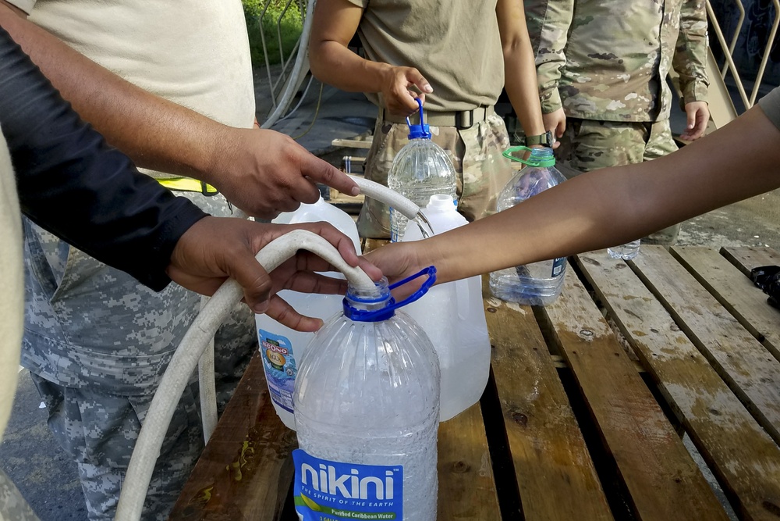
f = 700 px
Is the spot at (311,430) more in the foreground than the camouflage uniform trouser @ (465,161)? yes
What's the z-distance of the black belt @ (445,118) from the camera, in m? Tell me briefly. The z-distance from the camera to the black belt @ (445,118) is 1.591 m.
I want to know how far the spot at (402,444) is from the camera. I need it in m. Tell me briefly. The camera is separated from the spot at (402,444) by 0.827 m.
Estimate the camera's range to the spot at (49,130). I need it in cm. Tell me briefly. From the lens, the spot at (49,130) is about 72.8 cm away.
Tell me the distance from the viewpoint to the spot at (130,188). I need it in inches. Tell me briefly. The camera sees the spot at (130,188) at a depth of 30.5 in.
